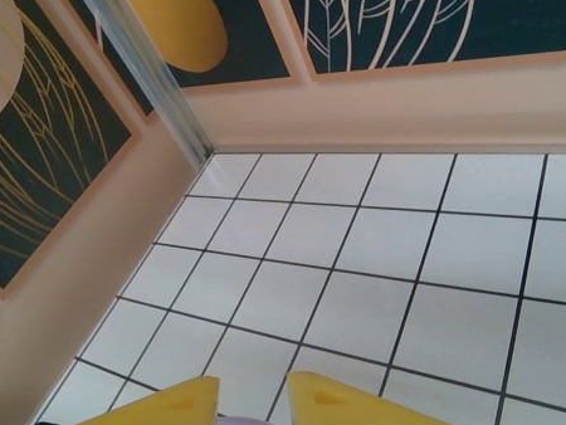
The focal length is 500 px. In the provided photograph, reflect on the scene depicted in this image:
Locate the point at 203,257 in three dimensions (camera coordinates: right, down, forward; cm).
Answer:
(-11.3, 6.3, 69.1)

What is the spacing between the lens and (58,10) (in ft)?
2.185

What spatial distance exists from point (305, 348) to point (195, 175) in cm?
44.5

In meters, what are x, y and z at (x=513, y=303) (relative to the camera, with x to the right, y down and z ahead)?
(0.219, 0.087, 0.489)

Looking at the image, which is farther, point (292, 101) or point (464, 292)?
point (292, 101)

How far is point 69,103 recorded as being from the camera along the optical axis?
2.271 feet

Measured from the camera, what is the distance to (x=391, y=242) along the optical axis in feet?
1.941

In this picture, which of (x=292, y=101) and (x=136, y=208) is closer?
(x=292, y=101)

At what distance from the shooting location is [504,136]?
24.97 inches

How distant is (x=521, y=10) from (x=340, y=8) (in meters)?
0.194

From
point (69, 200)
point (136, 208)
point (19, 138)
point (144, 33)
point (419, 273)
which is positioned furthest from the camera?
point (136, 208)

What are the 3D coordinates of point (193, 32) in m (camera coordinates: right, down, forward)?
(-0.132, -0.264, 0.719)

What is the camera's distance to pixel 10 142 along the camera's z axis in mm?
623

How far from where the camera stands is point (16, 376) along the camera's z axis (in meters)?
0.638

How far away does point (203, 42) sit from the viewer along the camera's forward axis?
0.726 metres

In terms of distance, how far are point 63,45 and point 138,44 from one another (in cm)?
12.2

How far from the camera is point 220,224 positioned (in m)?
0.727

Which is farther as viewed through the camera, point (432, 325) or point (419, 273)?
point (419, 273)

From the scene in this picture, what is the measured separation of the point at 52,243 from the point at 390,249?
1.512 ft

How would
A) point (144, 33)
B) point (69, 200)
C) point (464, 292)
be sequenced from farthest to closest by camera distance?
1. point (144, 33)
2. point (69, 200)
3. point (464, 292)

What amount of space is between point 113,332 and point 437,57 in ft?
1.765

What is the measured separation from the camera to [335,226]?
2.102ft

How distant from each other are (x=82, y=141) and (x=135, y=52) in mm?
167
